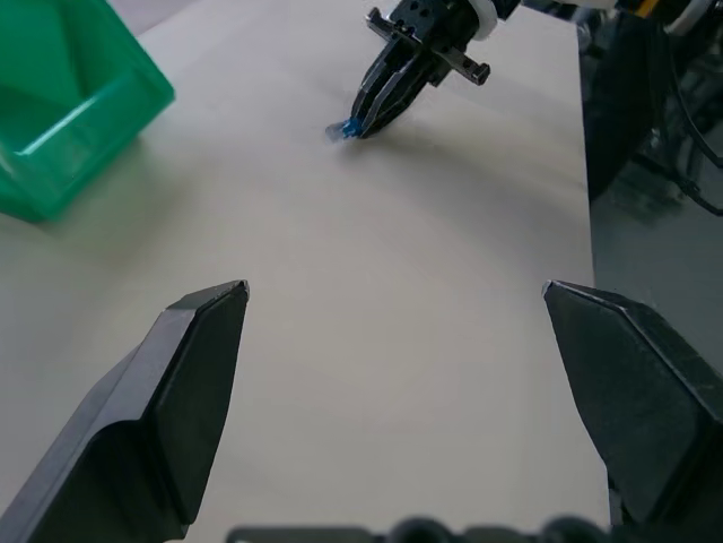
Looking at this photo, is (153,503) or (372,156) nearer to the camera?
(153,503)

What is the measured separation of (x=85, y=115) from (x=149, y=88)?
0.046 metres

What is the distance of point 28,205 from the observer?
8.55 inches

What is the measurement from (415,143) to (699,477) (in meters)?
0.307

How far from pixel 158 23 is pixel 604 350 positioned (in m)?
0.413

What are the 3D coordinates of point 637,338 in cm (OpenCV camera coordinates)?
(4.5, 1.1, 7.3)

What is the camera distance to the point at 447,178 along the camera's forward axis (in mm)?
325

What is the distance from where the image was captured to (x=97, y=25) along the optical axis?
0.764 feet

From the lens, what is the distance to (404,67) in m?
0.314

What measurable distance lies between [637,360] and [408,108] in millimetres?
330

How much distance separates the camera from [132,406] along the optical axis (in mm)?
60

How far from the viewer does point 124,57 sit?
242 millimetres

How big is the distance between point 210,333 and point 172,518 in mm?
30

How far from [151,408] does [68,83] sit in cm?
27.8

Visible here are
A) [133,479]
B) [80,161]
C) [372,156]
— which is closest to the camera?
[133,479]

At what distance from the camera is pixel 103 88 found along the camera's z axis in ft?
0.780

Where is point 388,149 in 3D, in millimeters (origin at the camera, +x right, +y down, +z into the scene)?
(19, -91, 329)

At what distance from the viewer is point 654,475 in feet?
0.220

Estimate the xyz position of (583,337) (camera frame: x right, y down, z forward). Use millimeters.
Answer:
(44, 13, 89)

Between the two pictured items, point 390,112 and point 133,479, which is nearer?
point 133,479

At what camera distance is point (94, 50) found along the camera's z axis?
243 mm

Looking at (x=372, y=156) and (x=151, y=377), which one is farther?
(x=372, y=156)

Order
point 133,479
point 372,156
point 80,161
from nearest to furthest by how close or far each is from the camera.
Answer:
1. point 133,479
2. point 80,161
3. point 372,156
